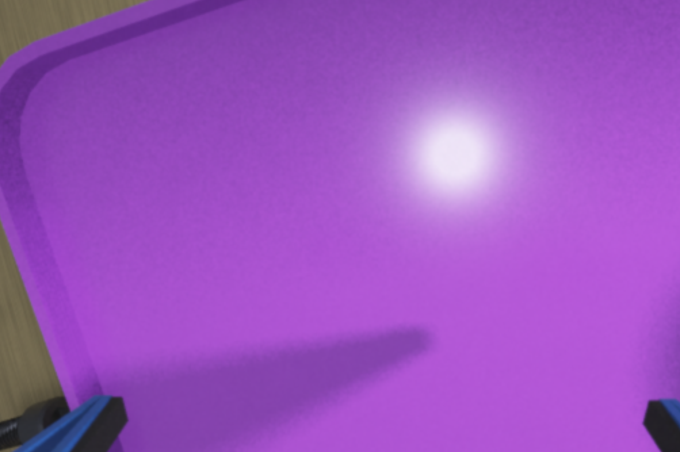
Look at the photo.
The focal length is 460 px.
- Does the TCP fall short of the tray at (438, 215) after 40 mm along its heading?
- yes
- How far do I need to slide sideways to line up with pixel (90, 283)? Use a full sentence.
- In the left-right direction, pixel (90, 283) is displaced from the claw by 99 mm left.
- left/right + up/down from the gripper axis to the bolt at (23, 425)
Use a full sentence.
- Aiming the tool tip at the bolt at (23, 425) without moving forward requires 121 mm left and 53 mm down.
- Pixel (304, 7): still ahead of the fingertips after they advance 33 mm in the direction they face?
- yes
- Left or right of the claw is the tray at (438, 215)? Use a full sentence.
- Aligning the TCP with the tray at (438, 215) requires a shift to the right.
- What's the planar correction from the current tool axis to pixel (304, 7)? Use a full sentence.
- To point right at pixel (304, 7), I need to shift 23 mm left and 76 mm up.
